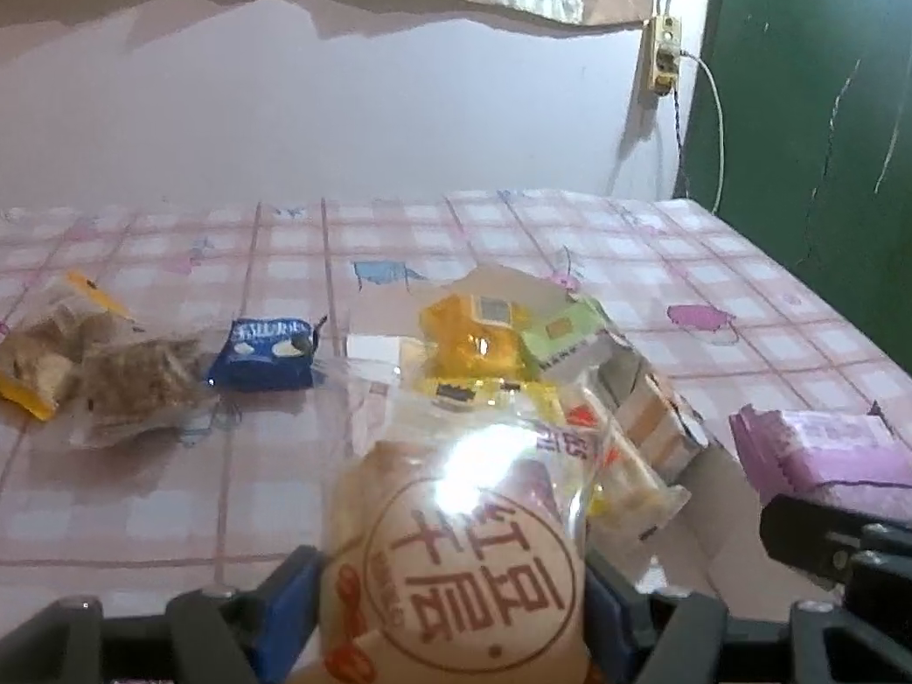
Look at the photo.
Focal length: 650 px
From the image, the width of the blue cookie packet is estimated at 6cm.
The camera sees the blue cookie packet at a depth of 36cm.
